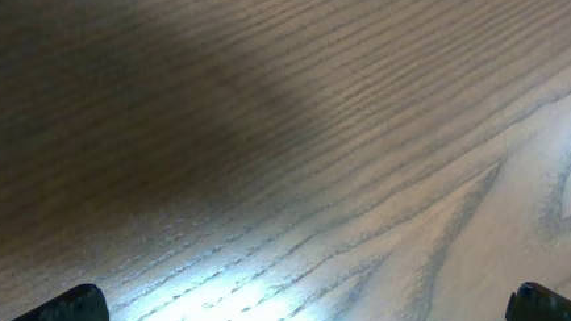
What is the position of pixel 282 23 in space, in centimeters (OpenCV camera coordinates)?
(-0.1, -5.3, 16.4)

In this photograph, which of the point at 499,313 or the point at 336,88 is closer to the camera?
the point at 336,88

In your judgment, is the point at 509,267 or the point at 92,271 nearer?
the point at 92,271

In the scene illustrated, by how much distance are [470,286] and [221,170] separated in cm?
12.7

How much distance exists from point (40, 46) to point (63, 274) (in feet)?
0.23

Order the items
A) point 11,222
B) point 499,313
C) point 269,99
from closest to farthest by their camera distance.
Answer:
point 11,222
point 269,99
point 499,313

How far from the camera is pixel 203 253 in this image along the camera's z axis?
15.2 cm

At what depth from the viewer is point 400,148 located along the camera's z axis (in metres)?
0.18

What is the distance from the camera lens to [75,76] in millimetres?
139

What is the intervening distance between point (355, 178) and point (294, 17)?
0.223ft

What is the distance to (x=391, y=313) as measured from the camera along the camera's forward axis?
0.582 feet

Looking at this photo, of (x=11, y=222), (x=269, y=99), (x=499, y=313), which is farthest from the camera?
(x=499, y=313)

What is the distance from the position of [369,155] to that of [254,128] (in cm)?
5.0

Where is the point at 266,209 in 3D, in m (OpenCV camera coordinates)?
(-0.007, 0.018, 0.160)

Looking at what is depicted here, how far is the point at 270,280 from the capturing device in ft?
0.52

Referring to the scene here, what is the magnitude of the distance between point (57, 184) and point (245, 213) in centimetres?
6.1

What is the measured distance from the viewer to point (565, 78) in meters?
0.22

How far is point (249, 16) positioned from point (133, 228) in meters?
0.09

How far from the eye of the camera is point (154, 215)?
146mm

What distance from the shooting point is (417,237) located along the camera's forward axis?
7.20 inches

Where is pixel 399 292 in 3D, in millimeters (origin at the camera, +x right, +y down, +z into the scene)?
(48, 56, 179)

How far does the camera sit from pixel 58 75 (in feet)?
0.45
